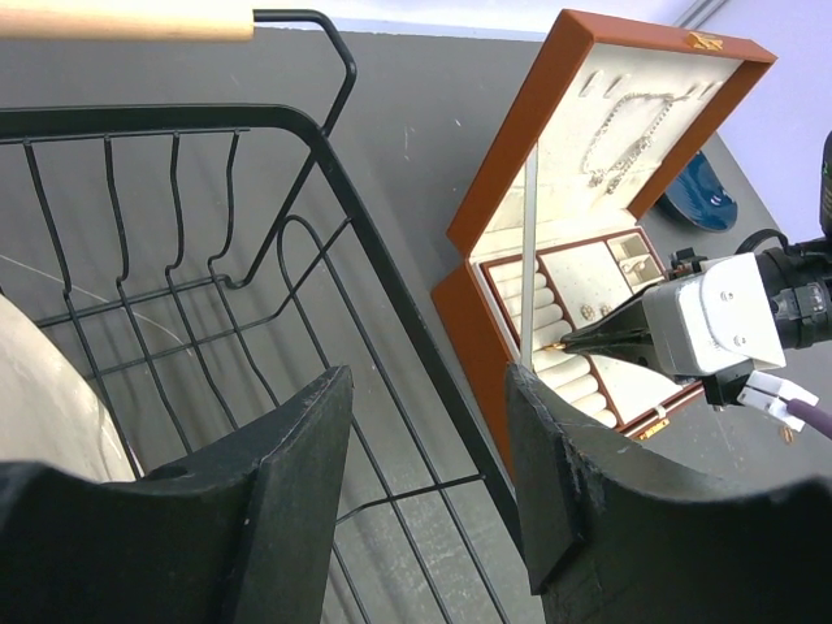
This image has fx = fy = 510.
Does the box lid at (645, 90) appear somewhere other than left of the photo's centre? Answer: Yes
Is the pixel column number of the brown box at (619, 100) higher than that of the image's centre column? Answer: Yes
